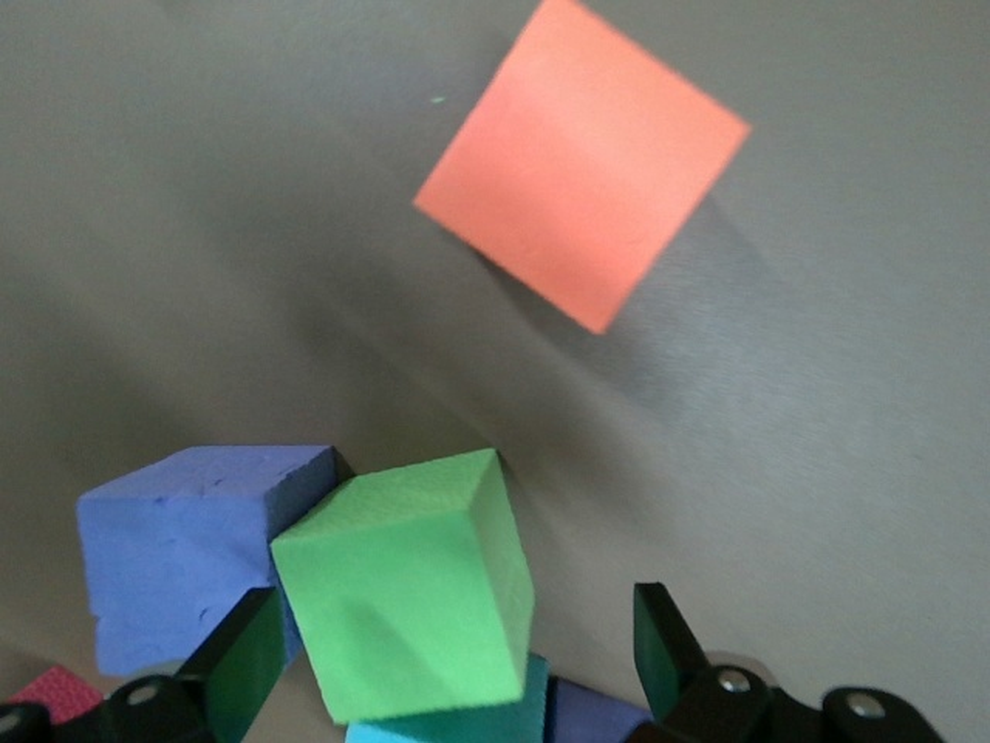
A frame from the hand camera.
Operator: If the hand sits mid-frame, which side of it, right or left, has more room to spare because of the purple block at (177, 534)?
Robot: right
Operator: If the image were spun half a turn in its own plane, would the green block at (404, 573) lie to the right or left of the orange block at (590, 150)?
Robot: right
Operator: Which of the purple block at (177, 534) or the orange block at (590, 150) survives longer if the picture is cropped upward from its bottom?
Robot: the orange block
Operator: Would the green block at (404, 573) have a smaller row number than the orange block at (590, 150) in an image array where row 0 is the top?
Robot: no
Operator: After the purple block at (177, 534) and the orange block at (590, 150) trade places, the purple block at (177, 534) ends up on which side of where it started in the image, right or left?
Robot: right
